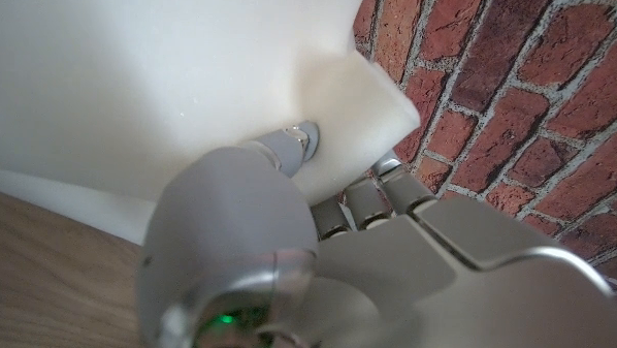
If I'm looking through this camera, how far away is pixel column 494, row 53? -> 32.7 cm
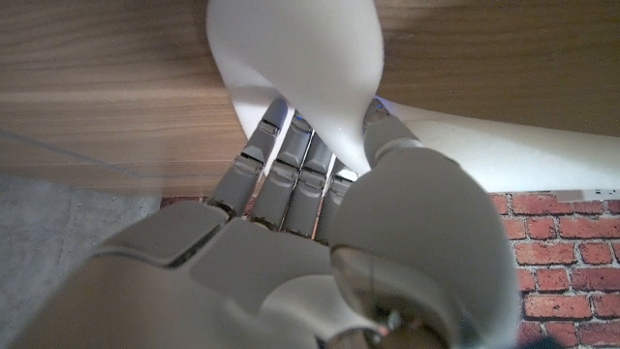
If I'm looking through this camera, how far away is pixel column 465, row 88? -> 17.5 cm
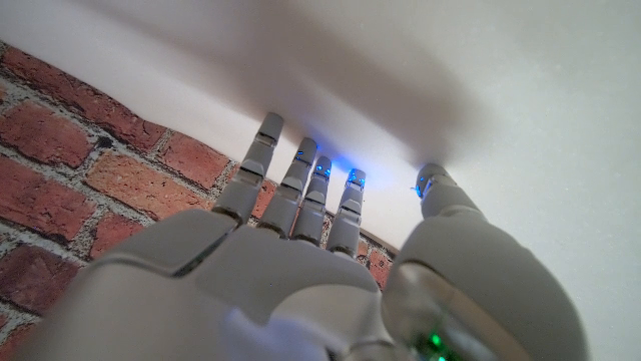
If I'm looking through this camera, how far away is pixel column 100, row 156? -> 30.5 cm
